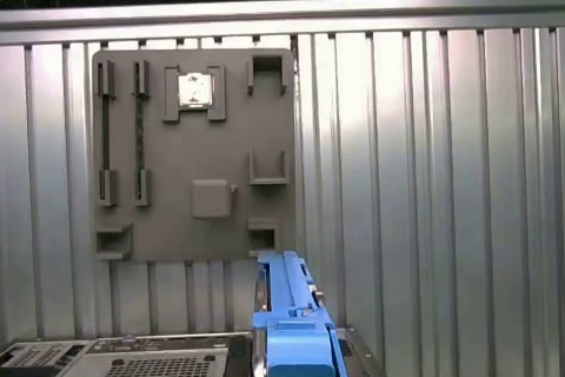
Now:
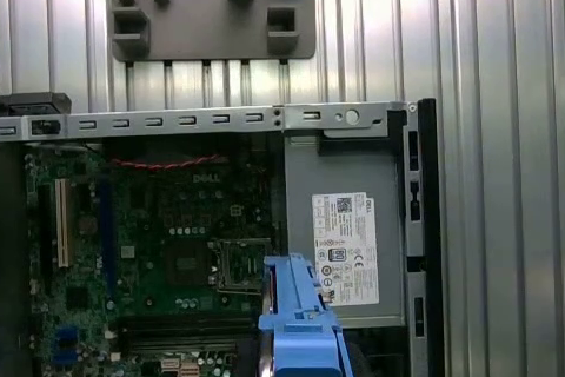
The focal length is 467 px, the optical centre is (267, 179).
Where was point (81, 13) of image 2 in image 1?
[65, 215]
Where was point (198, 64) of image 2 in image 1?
[180, 265]
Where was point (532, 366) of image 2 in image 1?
out of view
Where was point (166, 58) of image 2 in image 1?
[149, 260]
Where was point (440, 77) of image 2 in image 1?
[419, 278]
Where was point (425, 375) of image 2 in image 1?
out of view
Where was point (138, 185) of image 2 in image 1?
out of view
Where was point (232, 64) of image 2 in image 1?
[214, 265]
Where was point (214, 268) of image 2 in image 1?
out of view
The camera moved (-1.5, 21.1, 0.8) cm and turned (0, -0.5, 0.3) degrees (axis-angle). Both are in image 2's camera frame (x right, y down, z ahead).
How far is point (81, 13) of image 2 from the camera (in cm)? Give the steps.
In image 1: (65, 215)
Lens distortion: small
Without the rotation = (65, 215) rotated by (0, 0.5, -0.3) degrees = (70, 216)
Shift in y = 216 - 13 = 203 px
Pixels from centre = 216 - 179 = 37 px
Depth = (focal length * move down - pixels from centre * move ahead) / shift = (467 * 21.1 - 37 * 0.8) / 203 = (9853.7 - 29.6) / 203 = 9824.1 / 203 = 48.4 cm
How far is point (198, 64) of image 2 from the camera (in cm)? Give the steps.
In image 1: (180, 265)
Lens distortion: small
Without the rotation = (180, 265) rotated by (0, 0.5, -0.3) degrees = (185, 265)
Shift in y = 265 - 64 = 201 px
Pixels from centre = 265 - 179 = 86 px
Depth = (focal length * move down - pixels from centre * move ahead) / shift = (467 * 21.1 - 86 * 0.8) / 201 = (9853.7 - 68.8) / 201 = 9784.9 / 201 = 48.7 cm
